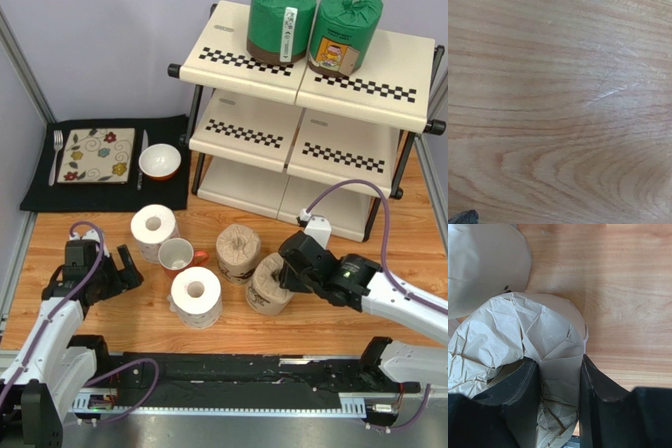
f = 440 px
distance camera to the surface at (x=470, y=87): 15 cm
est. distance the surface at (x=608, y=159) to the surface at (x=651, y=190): 2 cm
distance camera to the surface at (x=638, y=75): 16 cm
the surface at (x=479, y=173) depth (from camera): 15 cm
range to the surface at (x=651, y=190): 17 cm
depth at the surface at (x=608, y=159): 16 cm
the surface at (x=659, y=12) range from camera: 16 cm
